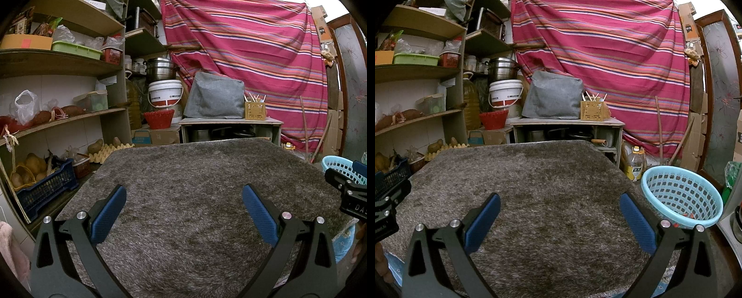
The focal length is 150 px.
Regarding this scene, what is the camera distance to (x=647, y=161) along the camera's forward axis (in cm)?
132.8

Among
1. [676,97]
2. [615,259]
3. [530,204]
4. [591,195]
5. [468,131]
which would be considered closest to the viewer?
[615,259]

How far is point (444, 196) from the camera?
0.27 m

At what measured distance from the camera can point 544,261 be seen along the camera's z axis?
146 millimetres

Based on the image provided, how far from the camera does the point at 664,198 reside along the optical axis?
36.8cm

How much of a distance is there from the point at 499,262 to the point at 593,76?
134.2 centimetres

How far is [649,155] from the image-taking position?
1319 mm

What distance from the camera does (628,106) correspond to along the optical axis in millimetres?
1210

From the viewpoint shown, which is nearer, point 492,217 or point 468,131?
point 492,217

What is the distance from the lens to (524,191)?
1.017ft

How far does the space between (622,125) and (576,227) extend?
0.82 m

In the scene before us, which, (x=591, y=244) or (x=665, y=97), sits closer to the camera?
(x=591, y=244)

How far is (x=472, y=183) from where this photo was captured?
0.34 meters

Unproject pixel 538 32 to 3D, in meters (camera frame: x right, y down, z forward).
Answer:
(-0.199, -1.110, 1.048)

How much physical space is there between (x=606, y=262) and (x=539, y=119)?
3.352 ft

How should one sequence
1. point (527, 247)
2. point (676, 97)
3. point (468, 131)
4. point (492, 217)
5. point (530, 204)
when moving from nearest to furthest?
point (492, 217) < point (527, 247) < point (530, 204) < point (468, 131) < point (676, 97)

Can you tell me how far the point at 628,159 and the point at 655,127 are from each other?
488mm

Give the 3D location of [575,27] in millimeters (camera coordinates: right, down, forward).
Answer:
(156, -1107, 982)

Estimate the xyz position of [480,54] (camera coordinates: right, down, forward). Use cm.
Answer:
(-79.3, -95.5, 108.4)

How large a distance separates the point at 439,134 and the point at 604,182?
120.1 cm

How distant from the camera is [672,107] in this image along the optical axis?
45.01 inches

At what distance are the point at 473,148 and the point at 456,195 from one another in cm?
34.7

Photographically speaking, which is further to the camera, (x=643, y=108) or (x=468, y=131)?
(x=643, y=108)
